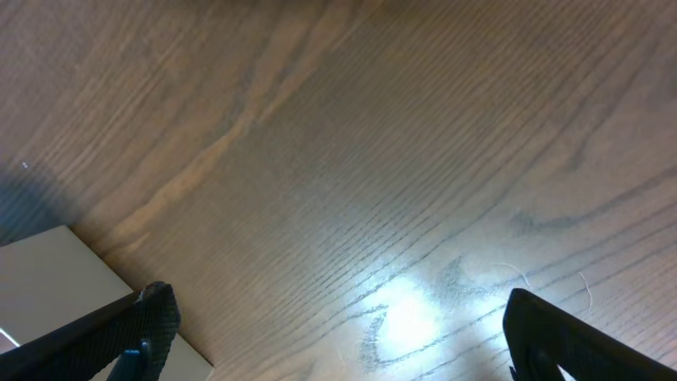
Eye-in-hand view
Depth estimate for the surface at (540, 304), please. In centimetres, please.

I'd estimate 7.8 centimetres.

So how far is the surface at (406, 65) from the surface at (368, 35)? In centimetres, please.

Looks like 3.4 centimetres.

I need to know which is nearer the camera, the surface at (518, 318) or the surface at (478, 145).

It looks like the surface at (518, 318) is nearer.

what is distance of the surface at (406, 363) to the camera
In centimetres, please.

Approximately 29.5 centimetres.

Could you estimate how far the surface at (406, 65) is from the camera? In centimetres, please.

24.3 centimetres.

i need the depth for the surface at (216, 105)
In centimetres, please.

Around 26.5 centimetres.

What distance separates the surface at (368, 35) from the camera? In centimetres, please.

Approximately 24.2 centimetres.

